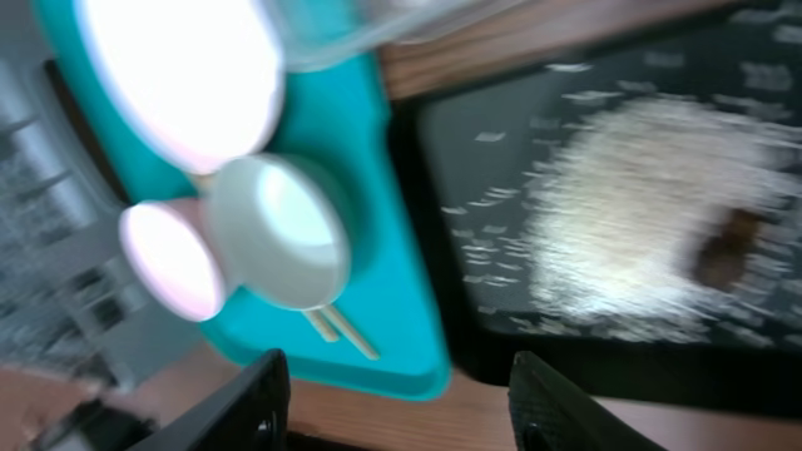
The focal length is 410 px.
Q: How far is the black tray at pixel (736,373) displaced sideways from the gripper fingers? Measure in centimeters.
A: right 17.9
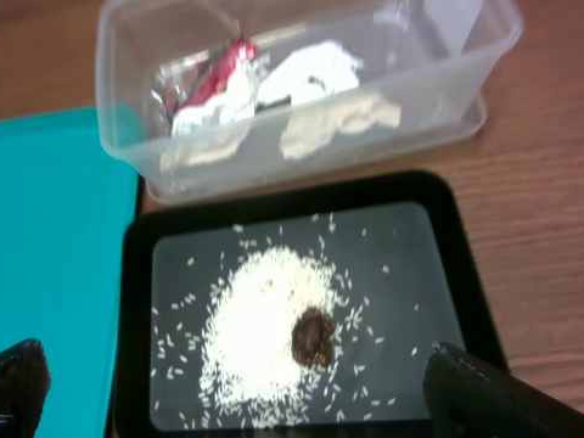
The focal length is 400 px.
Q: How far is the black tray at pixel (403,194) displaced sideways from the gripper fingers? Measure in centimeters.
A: right 14.2
